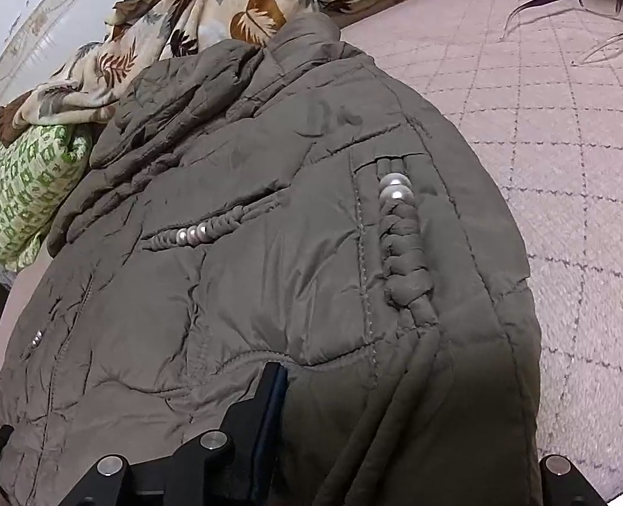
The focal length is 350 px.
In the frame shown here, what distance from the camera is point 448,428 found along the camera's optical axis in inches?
2.52

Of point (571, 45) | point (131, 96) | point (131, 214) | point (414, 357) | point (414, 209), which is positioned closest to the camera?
point (414, 357)

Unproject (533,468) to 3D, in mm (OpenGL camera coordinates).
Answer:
(46, -44, -52)

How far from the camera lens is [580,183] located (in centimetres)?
11.7

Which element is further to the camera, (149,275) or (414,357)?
(149,275)

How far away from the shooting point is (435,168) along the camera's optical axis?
0.400 feet

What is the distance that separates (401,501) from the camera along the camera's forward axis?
59mm

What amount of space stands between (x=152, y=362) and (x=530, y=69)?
0.290 metres

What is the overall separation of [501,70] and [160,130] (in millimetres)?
335

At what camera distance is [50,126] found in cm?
58.8

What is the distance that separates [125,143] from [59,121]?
430mm

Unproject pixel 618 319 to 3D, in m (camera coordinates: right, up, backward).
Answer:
(0.102, -0.019, -0.083)

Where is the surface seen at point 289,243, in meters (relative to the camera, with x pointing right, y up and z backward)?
(-0.008, 0.004, -0.133)

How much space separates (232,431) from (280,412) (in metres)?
0.015

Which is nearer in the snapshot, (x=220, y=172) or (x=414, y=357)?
(x=414, y=357)

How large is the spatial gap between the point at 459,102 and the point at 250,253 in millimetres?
165

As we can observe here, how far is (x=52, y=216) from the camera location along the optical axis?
2.430ft

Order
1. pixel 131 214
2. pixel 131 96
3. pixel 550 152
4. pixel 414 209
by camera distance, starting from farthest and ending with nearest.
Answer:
pixel 131 96
pixel 131 214
pixel 550 152
pixel 414 209

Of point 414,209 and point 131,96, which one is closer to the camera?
point 414,209

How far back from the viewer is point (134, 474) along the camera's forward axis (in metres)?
0.064

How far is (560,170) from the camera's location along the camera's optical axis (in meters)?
0.126

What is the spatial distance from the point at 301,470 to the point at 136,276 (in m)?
0.165

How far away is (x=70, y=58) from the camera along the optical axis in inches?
26.64
